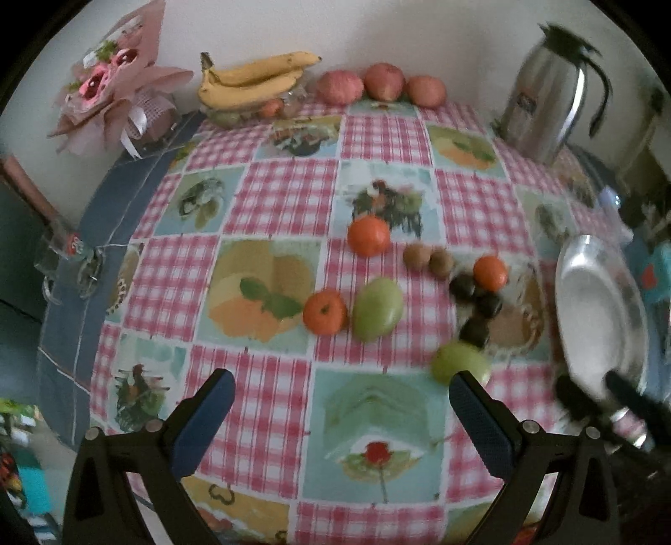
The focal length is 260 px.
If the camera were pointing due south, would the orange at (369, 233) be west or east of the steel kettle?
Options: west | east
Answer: east
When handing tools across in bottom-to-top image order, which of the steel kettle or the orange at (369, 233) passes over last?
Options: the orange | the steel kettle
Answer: the steel kettle
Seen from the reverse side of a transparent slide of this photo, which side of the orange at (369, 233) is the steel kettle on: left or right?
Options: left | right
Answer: left
